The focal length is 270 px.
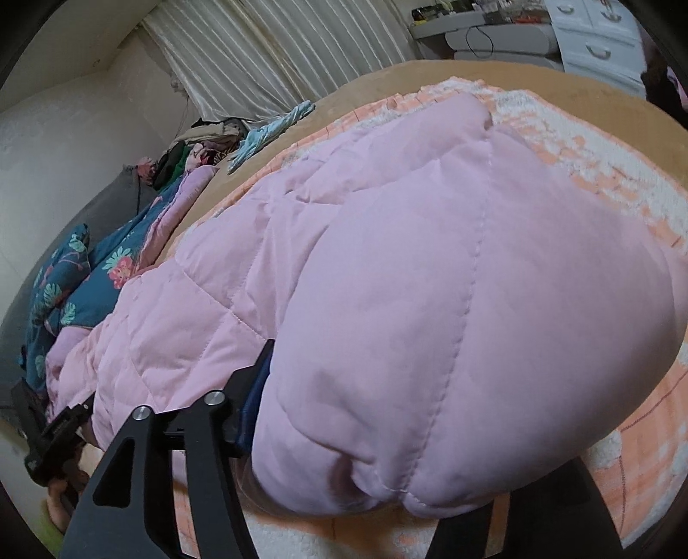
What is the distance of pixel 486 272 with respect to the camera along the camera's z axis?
0.177 feet

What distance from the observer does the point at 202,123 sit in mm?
2140

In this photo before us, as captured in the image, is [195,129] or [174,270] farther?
[195,129]

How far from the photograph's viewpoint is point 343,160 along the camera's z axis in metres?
0.14

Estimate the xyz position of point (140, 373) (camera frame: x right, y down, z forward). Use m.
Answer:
(-0.131, 0.059, 0.127)

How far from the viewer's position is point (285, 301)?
11.2cm

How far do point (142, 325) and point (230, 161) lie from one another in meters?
1.55

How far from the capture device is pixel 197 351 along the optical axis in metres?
0.12

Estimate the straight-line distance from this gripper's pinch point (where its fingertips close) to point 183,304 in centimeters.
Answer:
10.3

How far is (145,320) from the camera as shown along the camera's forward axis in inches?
6.03

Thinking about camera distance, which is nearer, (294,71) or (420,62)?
(420,62)

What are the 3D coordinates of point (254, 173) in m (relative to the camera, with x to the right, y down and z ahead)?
(-0.276, -0.343, 0.751)

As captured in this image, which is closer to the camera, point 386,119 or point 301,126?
point 386,119

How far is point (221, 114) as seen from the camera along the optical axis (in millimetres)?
2140

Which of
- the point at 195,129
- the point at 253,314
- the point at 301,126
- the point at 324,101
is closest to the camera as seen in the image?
the point at 253,314

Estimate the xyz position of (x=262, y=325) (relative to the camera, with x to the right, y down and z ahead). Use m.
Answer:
(-0.036, 0.020, 0.116)

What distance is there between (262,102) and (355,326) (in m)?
2.92

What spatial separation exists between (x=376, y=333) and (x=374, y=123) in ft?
1.71

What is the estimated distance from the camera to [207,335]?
12.5cm

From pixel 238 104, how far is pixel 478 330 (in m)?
3.00

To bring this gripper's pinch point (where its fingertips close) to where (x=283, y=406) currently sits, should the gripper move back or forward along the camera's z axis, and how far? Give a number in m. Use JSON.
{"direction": "back", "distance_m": 0.062}

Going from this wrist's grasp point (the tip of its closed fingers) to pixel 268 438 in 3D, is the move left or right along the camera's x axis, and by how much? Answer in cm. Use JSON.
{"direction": "left", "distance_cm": 2.3}

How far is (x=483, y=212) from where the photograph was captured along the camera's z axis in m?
0.06

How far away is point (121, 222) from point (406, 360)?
7.098 ft

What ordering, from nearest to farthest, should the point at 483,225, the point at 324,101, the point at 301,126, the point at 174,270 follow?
the point at 483,225 → the point at 174,270 → the point at 301,126 → the point at 324,101

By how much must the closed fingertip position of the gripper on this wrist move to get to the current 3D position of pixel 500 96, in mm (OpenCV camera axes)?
(272, -356, 177)

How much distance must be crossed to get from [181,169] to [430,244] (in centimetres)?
229.6
